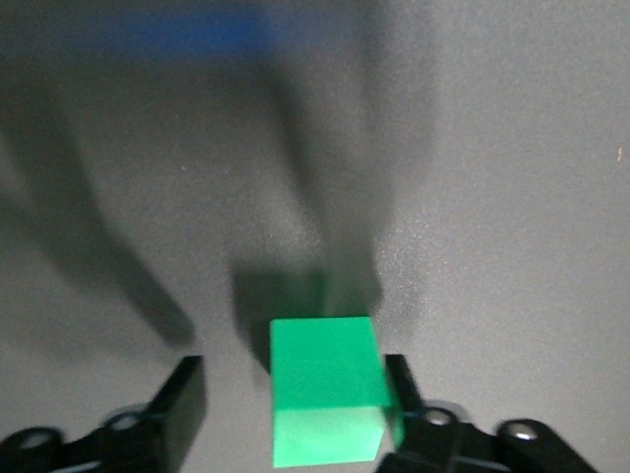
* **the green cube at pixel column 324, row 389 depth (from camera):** 0.136 metres
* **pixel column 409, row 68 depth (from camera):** 0.104 metres
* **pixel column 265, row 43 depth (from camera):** 0.098 metres
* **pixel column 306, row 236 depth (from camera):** 0.133 metres
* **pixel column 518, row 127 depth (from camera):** 0.117 metres
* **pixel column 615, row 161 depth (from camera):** 0.126 metres
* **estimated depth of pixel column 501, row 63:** 0.105 metres
